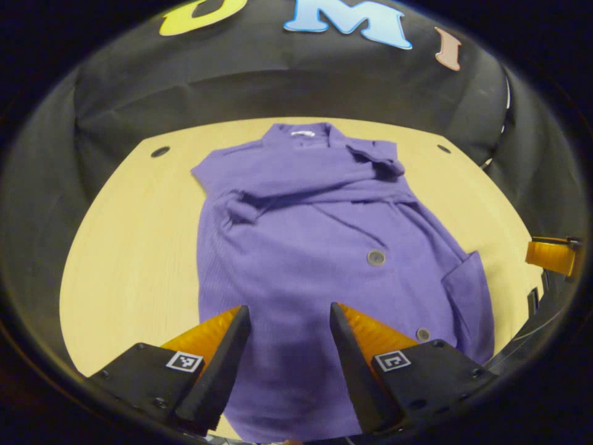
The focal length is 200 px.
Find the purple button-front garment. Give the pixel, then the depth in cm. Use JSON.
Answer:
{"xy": [322, 247], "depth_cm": 22.4}

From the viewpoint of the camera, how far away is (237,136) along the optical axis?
464 millimetres

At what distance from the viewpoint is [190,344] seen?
7.8 cm

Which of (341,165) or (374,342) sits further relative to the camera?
(341,165)

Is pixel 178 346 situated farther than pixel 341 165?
No

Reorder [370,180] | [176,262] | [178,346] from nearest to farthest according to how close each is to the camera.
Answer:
[178,346]
[176,262]
[370,180]

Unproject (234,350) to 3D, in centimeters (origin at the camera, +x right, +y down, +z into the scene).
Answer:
(-3.6, 8.6, 8.9)

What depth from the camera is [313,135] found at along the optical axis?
0.444m

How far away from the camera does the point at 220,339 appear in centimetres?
9.0

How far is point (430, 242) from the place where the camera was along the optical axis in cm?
23.1

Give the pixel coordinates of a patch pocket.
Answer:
[467, 296]

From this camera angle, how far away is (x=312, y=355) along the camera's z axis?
14.7 centimetres

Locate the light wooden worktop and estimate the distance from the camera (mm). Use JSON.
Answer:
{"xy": [131, 247], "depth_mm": 223}

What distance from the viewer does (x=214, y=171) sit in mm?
319

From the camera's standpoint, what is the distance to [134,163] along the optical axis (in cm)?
39.9

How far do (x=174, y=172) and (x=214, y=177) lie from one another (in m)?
0.133

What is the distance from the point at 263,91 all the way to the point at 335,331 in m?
0.650

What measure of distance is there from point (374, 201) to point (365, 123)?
45.6cm

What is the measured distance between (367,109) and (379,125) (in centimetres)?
7.4

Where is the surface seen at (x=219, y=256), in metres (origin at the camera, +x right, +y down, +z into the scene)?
(-0.087, 0.044, 0.209)
